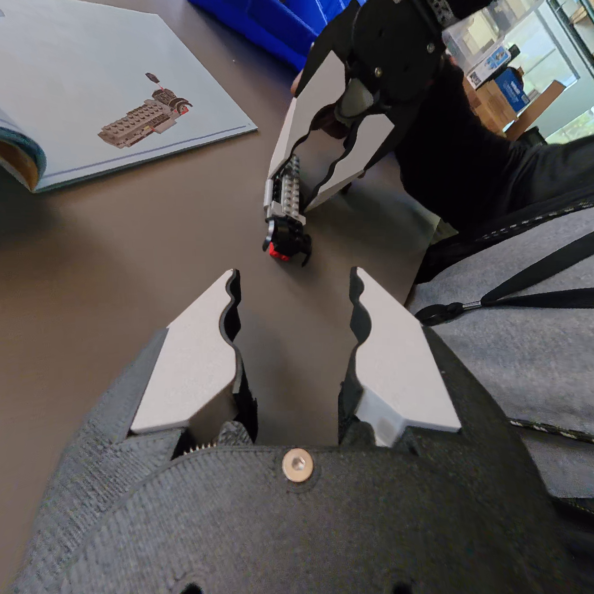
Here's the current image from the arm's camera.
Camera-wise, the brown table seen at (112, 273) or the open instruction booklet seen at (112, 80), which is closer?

The brown table.

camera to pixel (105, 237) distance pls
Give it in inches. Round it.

Depth: 5 in.

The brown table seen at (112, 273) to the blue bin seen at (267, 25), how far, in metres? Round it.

0.35 m or so.

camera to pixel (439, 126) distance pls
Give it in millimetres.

296 mm.

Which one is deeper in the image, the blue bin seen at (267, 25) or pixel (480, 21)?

Pixel (480, 21) is deeper.

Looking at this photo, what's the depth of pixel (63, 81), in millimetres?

Roughly 151 mm.

